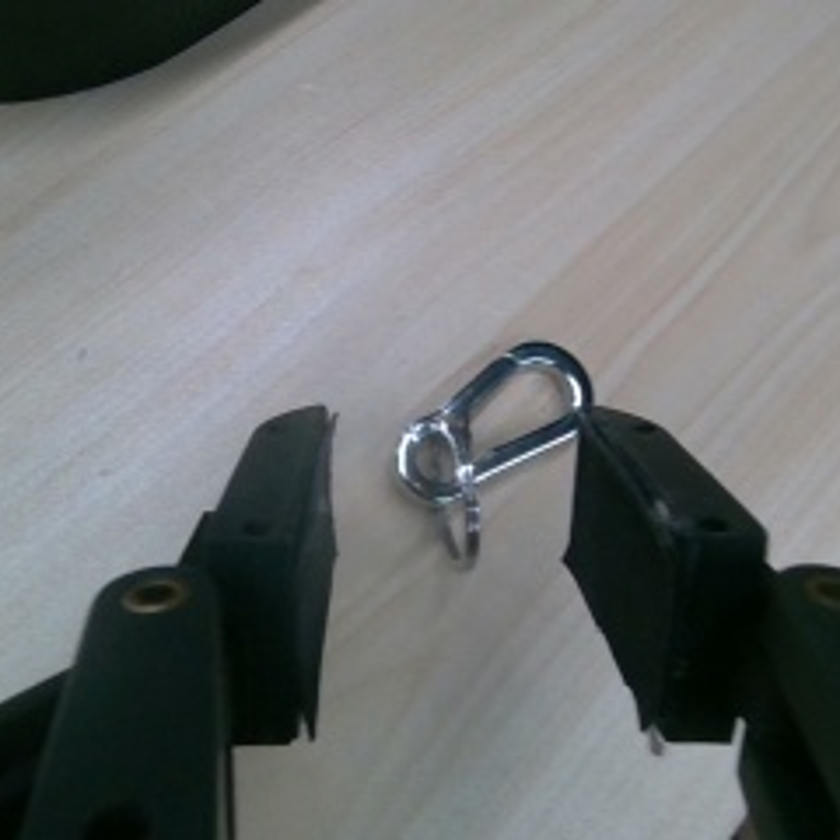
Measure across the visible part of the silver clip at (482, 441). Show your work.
True size ≈ 4.4 cm
Edges: (433, 504), (556, 347)
Apparent size = √((556 - 433)² + (504 - 347)²) = 199 px
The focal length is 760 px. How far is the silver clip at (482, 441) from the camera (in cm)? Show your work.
Depth = focal length · true size / apparent size = 760 · 4.4 / 199 = 16.8 cm
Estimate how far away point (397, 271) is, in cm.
16.7
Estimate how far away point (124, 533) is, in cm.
14.5
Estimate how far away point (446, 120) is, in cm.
17.8
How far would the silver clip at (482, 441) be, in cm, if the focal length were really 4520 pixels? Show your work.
Depth = focal length · true size / apparent size = 4520 · 4.4 / 199 = 99.9 cm
